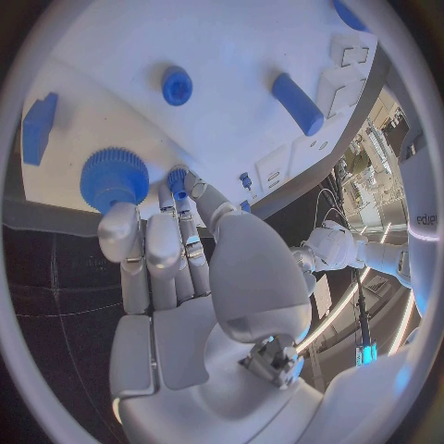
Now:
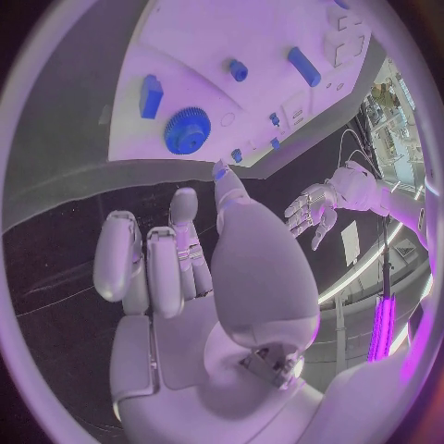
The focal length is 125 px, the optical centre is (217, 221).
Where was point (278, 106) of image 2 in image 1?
[252, 166]
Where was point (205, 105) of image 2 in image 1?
[139, 148]
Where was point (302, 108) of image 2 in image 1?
[279, 170]
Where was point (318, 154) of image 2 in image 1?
[288, 215]
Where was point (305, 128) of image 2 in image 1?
[279, 191]
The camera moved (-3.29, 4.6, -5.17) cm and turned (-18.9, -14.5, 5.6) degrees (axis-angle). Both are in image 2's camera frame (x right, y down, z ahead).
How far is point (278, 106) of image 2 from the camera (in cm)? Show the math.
In image 1: (252, 166)
Lens distortion: too large to triangulate
Depth: about 17.4 cm
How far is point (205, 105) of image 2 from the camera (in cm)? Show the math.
In image 1: (139, 148)
Lens distortion: too large to triangulate
Depth: about 12.8 cm
